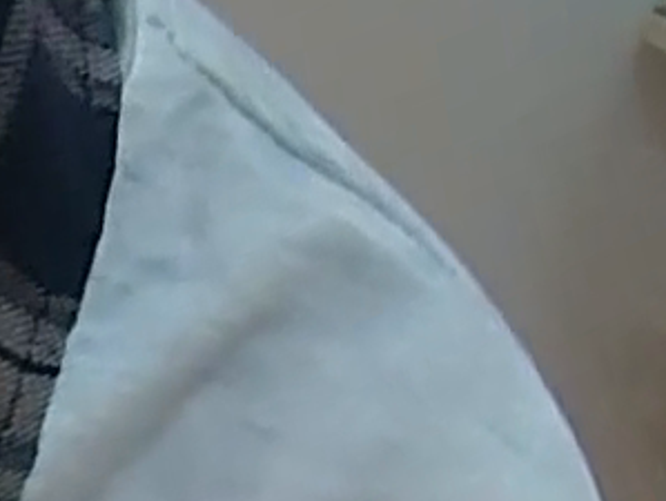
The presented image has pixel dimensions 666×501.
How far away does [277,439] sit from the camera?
18.9cm

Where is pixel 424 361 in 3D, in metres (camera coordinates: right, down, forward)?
(0.014, 0.017, 0.198)

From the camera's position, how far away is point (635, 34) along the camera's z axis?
5.092 feet

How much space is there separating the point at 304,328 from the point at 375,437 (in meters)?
0.02

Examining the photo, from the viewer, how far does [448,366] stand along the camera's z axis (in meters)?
0.20

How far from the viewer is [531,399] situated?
8.08 inches

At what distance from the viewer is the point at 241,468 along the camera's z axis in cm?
18.8

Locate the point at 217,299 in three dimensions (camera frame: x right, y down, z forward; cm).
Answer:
(-1.6, 0.7, 18.6)

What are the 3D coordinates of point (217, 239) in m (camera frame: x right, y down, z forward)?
(-0.016, -0.002, 0.191)

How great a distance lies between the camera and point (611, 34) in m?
1.57

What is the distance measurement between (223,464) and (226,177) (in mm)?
42

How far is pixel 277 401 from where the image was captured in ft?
0.63

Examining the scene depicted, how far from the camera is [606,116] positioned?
1564 mm

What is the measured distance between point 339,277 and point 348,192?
0.045ft

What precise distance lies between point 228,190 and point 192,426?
3.4cm

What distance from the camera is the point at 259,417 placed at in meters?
0.19

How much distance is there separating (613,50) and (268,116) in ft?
4.67

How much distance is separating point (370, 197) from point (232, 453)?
0.147 feet
